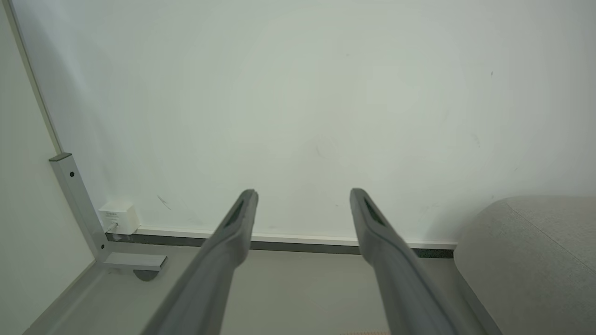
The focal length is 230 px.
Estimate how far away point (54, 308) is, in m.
0.49
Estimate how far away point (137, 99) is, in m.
0.57
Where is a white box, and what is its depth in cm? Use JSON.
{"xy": [117, 212], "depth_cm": 67.5}
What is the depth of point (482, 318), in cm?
53.3
